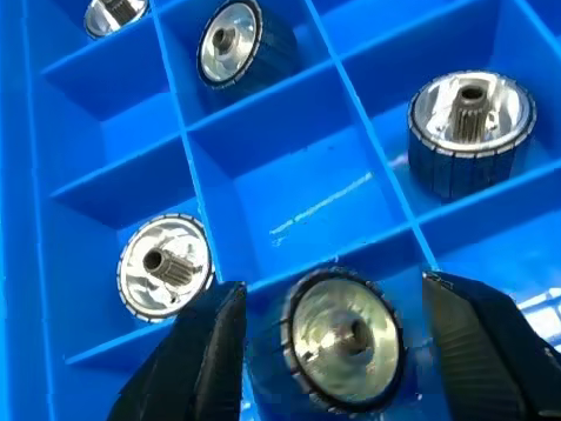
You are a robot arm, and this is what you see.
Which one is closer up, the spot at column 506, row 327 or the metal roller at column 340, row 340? the spot at column 506, row 327
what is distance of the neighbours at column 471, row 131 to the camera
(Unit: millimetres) around 122 mm
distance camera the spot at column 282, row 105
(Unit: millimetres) around 146 mm
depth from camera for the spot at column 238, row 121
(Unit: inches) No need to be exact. around 6 in
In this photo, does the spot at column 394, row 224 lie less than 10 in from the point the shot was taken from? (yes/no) yes
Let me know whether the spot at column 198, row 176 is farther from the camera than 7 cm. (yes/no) yes
